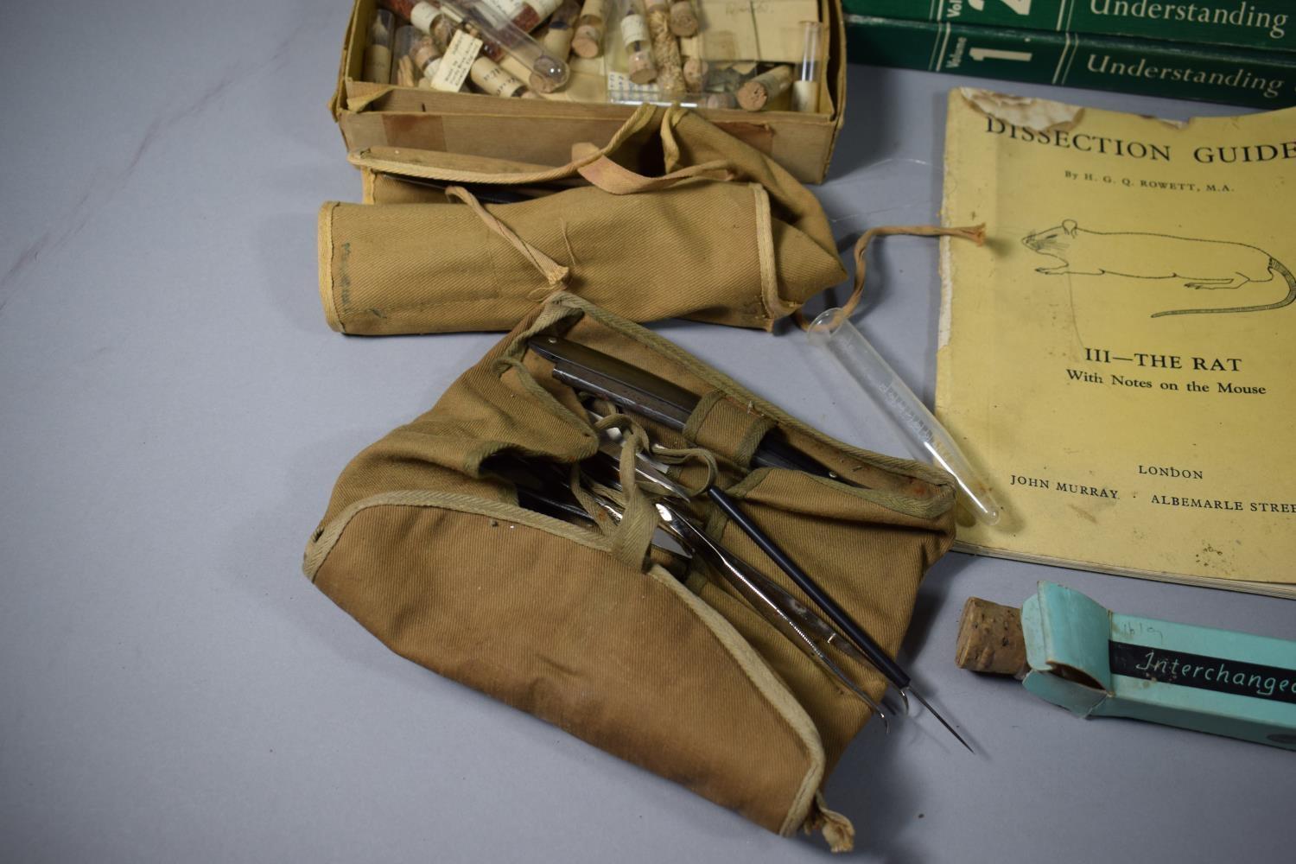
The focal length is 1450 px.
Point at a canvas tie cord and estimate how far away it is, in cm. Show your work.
Location: (886, 232)
Edges: (796, 316), (982, 223)
Size in the image = sqrt((982 - 796)^2 + (316 - 223)^2) = 208 px
Physical size: about 9.3 cm
Depth = focal length * physical size / size in the image = 1450 * 9.3 / 208 = 64.8 cm
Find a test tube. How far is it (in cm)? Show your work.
Location: (902, 407)
Edges: (819, 316), (998, 518)
Size in the image = sqrt((998 - 819)^2 + (518 - 316)^2) = 270 px
Physical size: about 11.4 cm
Depth = focal length * physical size / size in the image = 1450 * 11.4 / 270 = 61.2 cm
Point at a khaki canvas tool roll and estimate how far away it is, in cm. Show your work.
Location: (619, 594)
Edges: (339, 479), (894, 651)
Size in the image = sqrt((894 - 339)^2 + (651 - 479)^2) = 581 px
Physical size: about 21.2 cm
Depth = focal length * physical size / size in the image = 1450 * 21.2 / 581 = 52.9 cm
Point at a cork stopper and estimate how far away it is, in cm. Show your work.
Location: (990, 638)
Edges: (967, 601), (1015, 676)
Size in the image = sqrt((1015 - 967)^2 + (676 - 601)^2) = 89 px
Physical size: about 3.3 cm
Depth = focal length * physical size / size in the image = 1450 * 3.3 / 89 = 53.8 cm
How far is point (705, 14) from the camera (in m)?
0.688
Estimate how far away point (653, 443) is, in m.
0.580
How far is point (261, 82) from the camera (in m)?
0.708
